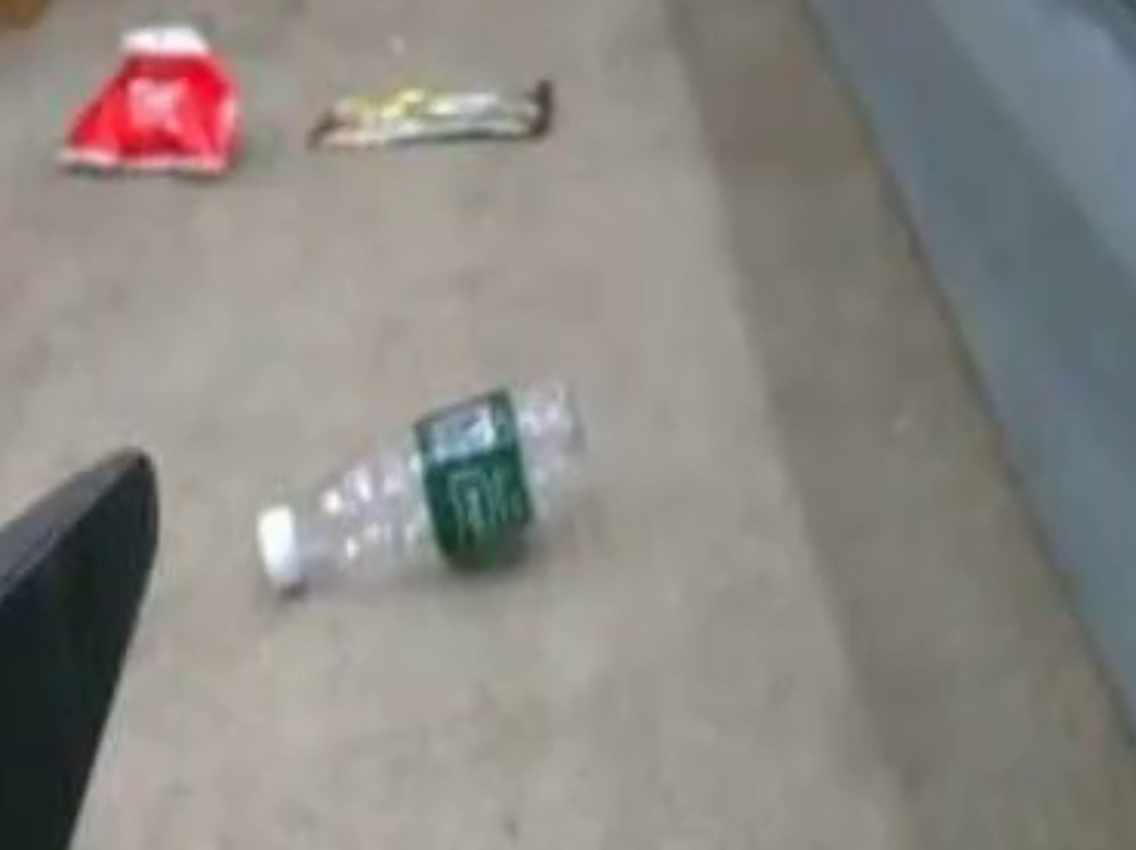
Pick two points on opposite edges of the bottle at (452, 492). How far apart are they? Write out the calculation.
Physical size ≈ 18.0 cm
Edges: (260, 557), (584, 449)
Apparent size = √((584 − 260)² + (557 − 449)²) = 342 px
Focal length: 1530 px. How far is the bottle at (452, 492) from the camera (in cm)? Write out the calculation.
Depth = focal length × physical size / apparent size = 1530 × 18.0 / 342 = 80.5 cm
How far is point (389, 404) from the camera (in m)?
0.97
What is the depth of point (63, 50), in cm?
155.0
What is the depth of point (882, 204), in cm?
113.1
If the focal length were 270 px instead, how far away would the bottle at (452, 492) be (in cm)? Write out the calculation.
Depth = focal length × physical size / apparent size = 270 × 18.0 / 342 = 14.2 cm
